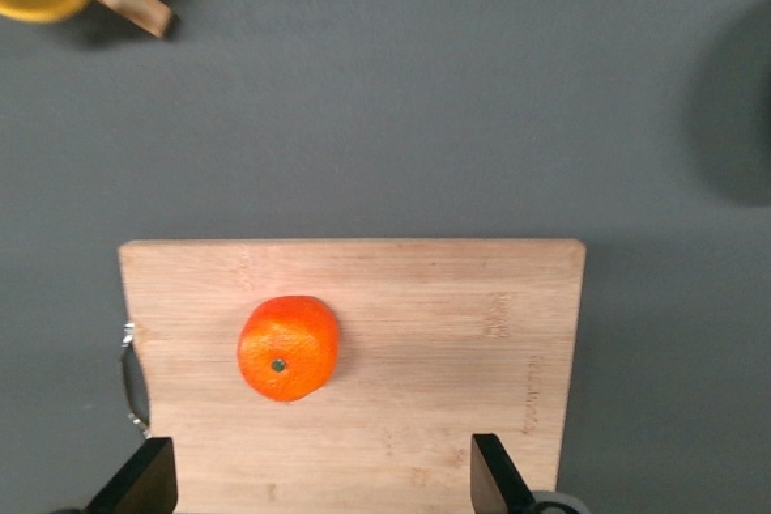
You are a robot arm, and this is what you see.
(1) What left-right and up-down translation of the end effector aligns it with the orange near (288, 349), leaving depth alone, in meters? Answer in JSON. Count right and down as positive.
Solution: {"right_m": -0.034, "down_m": -0.001}
(2) How far is it, along the gripper's heading, from the fingertips to the orange near (288, 349), in meters? Answer in JSON.
Solution: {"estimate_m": 0.160}
